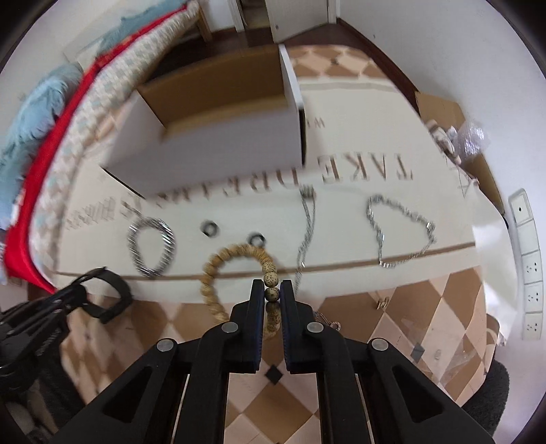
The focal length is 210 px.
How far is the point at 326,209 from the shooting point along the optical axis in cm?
17.1

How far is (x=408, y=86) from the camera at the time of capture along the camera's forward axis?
721 mm

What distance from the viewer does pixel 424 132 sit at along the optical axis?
18.3cm

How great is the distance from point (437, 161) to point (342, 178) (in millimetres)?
125

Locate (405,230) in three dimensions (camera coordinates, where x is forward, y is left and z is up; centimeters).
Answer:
(15.5, -11.6, 0.2)

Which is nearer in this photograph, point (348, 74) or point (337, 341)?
point (337, 341)

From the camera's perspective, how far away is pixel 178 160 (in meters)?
0.15

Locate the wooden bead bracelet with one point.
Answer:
(235, 263)

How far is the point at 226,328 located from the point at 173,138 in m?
0.13

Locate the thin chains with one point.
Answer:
[399, 232]

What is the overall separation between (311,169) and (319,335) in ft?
0.49

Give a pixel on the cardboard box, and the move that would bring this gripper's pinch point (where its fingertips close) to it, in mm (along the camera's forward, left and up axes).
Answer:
[218, 137], offset (9, 39, 105)

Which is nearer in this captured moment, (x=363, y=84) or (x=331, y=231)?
(x=331, y=231)

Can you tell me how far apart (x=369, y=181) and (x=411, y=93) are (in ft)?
3.50

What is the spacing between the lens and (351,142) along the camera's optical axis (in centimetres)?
18.8

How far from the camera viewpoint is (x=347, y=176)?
177 mm

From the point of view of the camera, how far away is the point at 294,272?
159mm

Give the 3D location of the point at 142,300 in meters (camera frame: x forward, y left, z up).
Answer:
(0.169, 0.126, -0.067)

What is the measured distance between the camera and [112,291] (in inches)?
6.97

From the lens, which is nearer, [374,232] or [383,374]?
[383,374]
